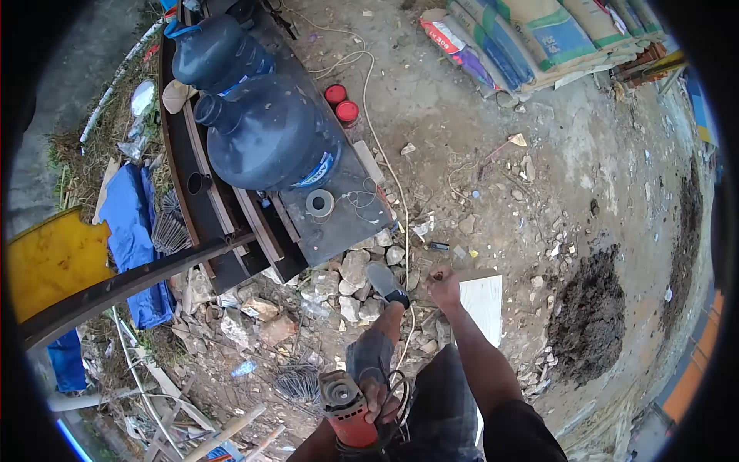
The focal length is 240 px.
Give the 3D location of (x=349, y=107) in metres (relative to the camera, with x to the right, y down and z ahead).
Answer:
(-0.080, -0.539, 0.892)

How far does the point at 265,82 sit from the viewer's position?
36.7 cm

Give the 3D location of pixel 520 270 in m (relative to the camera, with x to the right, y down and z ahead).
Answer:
(0.761, 0.173, 0.997)

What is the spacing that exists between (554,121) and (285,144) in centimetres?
138.6

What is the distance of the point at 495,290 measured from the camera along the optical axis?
79.4 cm

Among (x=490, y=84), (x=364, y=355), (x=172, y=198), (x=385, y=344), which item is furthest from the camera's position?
(x=172, y=198)

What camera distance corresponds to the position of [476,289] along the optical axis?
0.810 m

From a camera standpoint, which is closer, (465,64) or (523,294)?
(465,64)

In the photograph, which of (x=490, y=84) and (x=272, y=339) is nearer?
(x=490, y=84)

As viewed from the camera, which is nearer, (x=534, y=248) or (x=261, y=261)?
(x=261, y=261)

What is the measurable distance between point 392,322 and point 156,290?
3.993ft

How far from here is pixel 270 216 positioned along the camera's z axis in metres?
0.811

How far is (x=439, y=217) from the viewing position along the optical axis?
3.383 ft

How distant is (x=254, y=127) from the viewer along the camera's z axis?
0.363 m

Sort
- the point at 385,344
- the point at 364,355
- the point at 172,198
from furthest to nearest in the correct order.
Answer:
the point at 172,198 → the point at 385,344 → the point at 364,355

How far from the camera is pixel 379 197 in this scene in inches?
29.56

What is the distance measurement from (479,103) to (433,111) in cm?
24.8

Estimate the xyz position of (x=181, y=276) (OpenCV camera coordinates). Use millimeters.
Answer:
(-1041, 228, 1003)

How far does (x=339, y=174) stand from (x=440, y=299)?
489mm

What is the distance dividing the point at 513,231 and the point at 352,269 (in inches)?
31.01

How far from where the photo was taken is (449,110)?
96.6 centimetres

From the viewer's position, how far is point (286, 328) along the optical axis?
1.051 m

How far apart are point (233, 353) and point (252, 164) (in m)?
1.241
